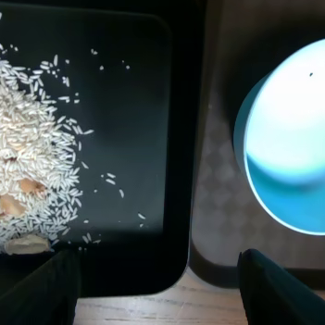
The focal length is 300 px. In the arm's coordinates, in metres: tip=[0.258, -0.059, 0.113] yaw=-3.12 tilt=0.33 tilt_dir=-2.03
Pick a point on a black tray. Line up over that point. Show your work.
Black tray: at (135, 84)
Spot straight below the gripper: (128, 179)
Offset right in the image: about 0.005 m
Offset up in the image: about 0.065 m
Image right, in the arm's axes = (cos(yaw), sin(yaw)) = (cos(-3.12), sin(-3.12)) = (-1.000, -0.022)
Image up, in the arm's axes = (-sin(yaw), cos(yaw)) = (0.022, -1.000)
Move = offset right * image right + offset up * image up = 0.005 * (-1.000, -0.022) + 0.065 * (0.022, -1.000) = (-0.004, -0.065) m
Goal = tip + move = (0.258, -0.059) + (-0.004, -0.065) = (0.254, -0.124) m
Distance to move = sqrt((-0.004)^2 + (-0.065)^2) = 0.065 m
Lined up before the move (within 0.02 m)? 0.065 >= 0.02, so no
